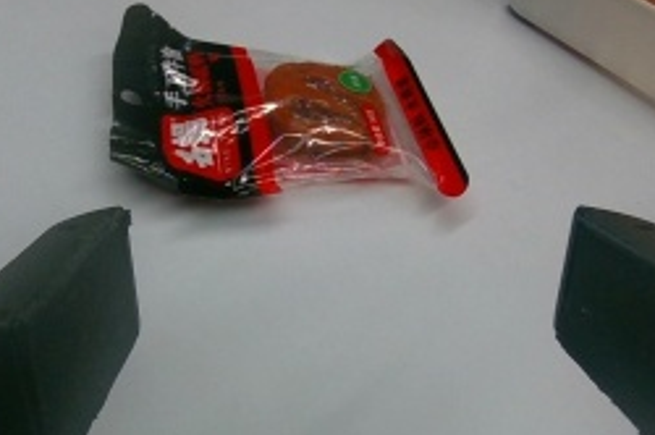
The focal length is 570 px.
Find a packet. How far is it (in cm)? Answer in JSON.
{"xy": [244, 124], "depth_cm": 25.2}
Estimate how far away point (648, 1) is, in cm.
34.9
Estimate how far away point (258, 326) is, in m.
0.207
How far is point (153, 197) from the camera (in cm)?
23.5
